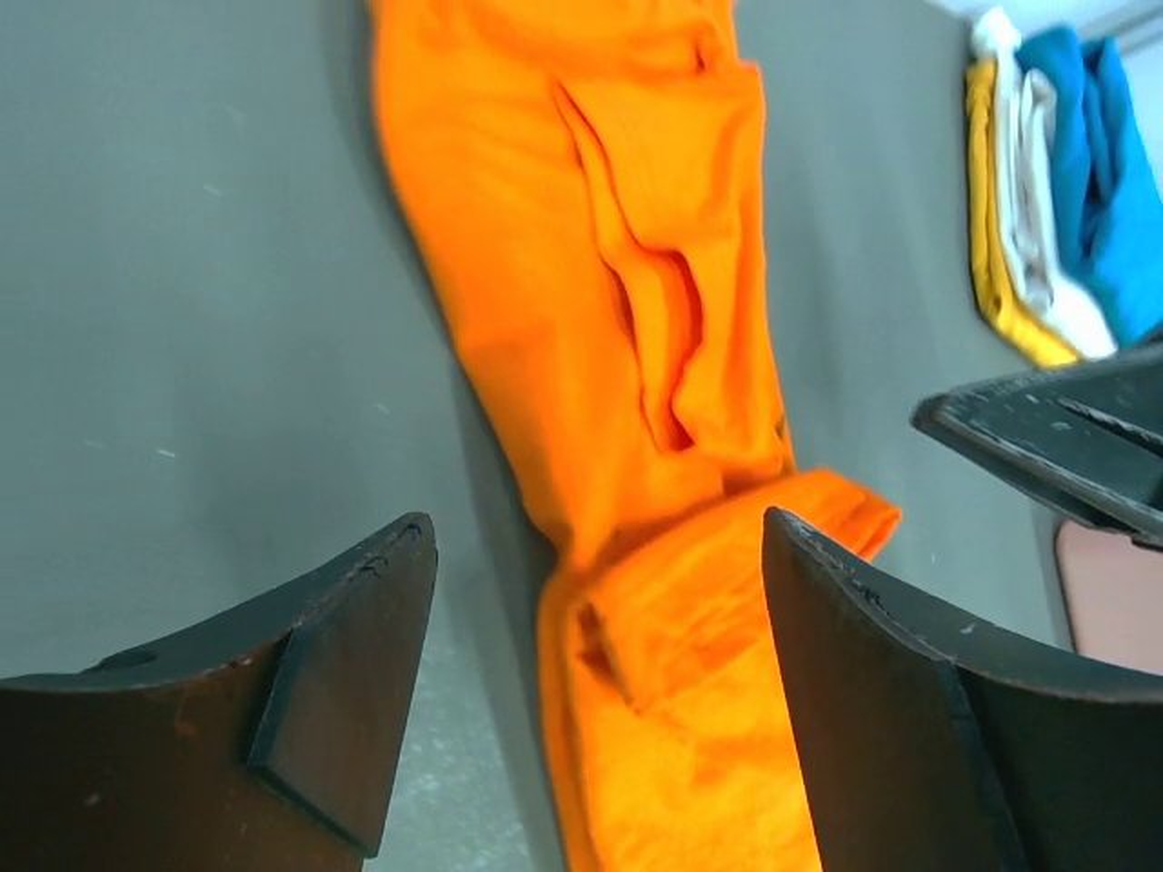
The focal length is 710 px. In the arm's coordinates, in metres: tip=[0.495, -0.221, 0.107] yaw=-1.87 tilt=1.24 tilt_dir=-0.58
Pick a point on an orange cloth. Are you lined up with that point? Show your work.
Orange cloth: at (575, 144)
Going straight down, the gripper lands at: (422, 557)
Offset right in the picture ≈ 0.036 m
Offset up in the picture ≈ 0.146 m
Picture right, in the arm's axes = (cos(yaw), sin(yaw)) = (cos(-1.87), sin(-1.87)) = (-0.295, -0.956)
Picture up, in the arm's axes = (-sin(yaw), cos(yaw)) = (0.956, -0.295)
Move = offset right * picture right + offset up * picture up = 0.036 * (-0.295, -0.956) + 0.146 * (0.956, -0.295) = (0.129, -0.077) m
Target = tip + move = (0.495, -0.221) + (0.129, -0.077) = (0.624, -0.298) m
Distance to move = sqrt(0.129^2 + (-0.077)^2) = 0.150 m
Lined up (within 0.02 m)? 0.150 >= 0.02, so no
